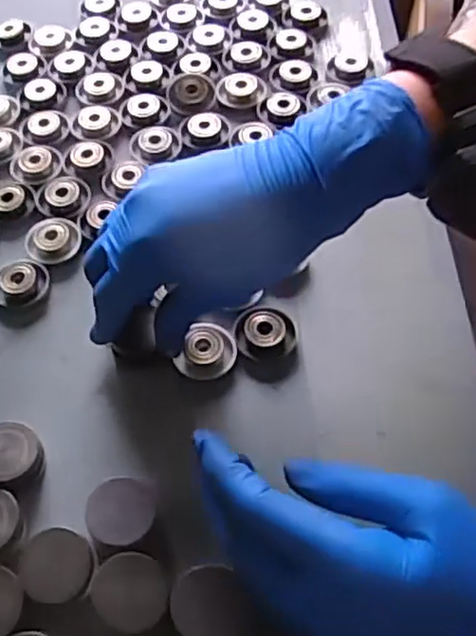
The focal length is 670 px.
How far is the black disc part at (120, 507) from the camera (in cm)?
31.2
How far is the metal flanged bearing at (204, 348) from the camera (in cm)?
35.9
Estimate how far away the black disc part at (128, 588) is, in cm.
29.4
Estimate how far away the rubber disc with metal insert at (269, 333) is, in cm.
36.3
